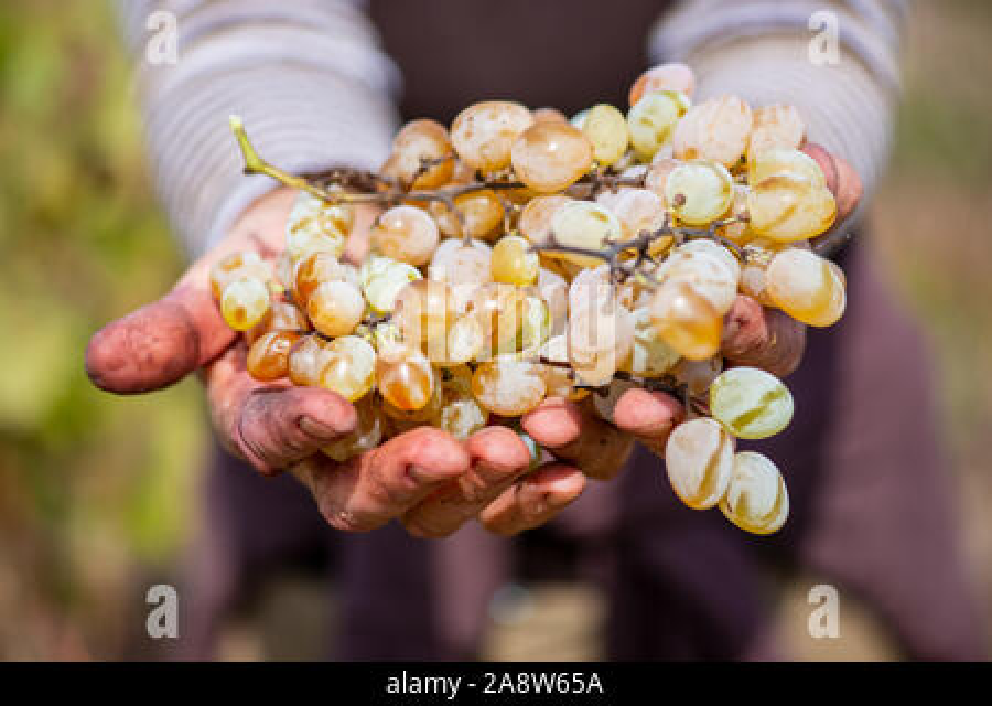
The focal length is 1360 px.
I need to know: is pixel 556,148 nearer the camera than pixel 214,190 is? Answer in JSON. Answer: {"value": true}
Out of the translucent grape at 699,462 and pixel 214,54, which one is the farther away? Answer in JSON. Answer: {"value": "pixel 214,54"}
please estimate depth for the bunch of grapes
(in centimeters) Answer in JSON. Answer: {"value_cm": 37.1}
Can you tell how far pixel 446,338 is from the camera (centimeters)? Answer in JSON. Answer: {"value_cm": 35.1}
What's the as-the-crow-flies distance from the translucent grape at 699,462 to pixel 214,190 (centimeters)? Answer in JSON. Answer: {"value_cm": 21.3}
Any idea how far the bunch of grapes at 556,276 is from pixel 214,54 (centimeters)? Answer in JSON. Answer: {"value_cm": 19.8}
